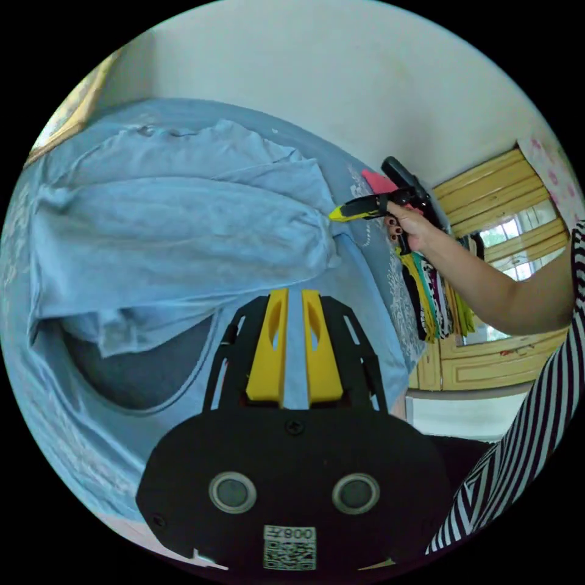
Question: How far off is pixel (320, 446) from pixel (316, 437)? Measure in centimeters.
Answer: 0.4 centimeters.

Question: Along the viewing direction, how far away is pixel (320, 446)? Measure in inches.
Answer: 1.6 inches.

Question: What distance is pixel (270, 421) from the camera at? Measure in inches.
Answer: 1.9 inches.

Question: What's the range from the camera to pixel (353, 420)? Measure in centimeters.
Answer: 4.8 centimeters.

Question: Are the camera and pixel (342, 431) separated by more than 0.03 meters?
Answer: Yes.

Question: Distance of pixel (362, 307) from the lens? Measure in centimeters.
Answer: 48.1 centimeters.

